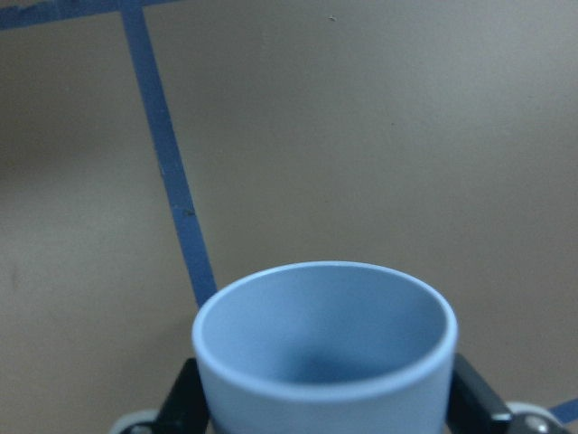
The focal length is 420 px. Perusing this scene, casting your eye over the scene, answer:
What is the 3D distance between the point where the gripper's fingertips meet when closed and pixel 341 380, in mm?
25

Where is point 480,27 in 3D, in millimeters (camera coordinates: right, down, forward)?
(100, -100, 219)

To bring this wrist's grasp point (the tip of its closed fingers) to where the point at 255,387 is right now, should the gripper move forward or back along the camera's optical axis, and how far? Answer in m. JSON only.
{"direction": "back", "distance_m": 0.039}

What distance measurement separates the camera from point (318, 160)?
19.9 centimetres

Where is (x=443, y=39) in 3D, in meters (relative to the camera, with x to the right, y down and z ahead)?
(0.079, -0.092, 0.215)

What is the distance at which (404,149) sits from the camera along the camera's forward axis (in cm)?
20.7

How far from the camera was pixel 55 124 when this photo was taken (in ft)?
0.60

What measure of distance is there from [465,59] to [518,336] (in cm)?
14.3

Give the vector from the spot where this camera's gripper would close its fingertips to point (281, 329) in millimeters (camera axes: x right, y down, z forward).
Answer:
(-16, -10, 19)

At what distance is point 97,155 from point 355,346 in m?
0.14

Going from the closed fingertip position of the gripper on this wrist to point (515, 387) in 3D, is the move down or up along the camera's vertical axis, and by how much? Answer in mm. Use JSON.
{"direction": "down", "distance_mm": 25}

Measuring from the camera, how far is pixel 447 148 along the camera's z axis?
21.0 cm

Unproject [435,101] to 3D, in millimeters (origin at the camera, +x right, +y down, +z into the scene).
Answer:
(73, -59, 211)

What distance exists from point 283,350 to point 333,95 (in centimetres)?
12.1

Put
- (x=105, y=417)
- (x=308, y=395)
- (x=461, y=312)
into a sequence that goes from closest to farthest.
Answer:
(x=308, y=395)
(x=105, y=417)
(x=461, y=312)

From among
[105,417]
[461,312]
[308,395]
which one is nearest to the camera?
[308,395]

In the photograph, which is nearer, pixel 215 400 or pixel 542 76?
pixel 215 400

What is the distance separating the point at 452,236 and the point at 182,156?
135 millimetres

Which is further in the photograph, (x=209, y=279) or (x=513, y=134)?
(x=513, y=134)

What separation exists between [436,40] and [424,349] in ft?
0.50

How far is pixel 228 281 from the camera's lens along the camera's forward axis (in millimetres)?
188

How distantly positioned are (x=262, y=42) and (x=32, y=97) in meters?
0.10

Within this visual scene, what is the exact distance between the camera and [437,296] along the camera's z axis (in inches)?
7.53

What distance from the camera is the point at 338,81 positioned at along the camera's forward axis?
204 millimetres

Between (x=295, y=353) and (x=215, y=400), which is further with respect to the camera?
(x=295, y=353)

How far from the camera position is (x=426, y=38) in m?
0.21

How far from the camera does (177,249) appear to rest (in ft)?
0.61
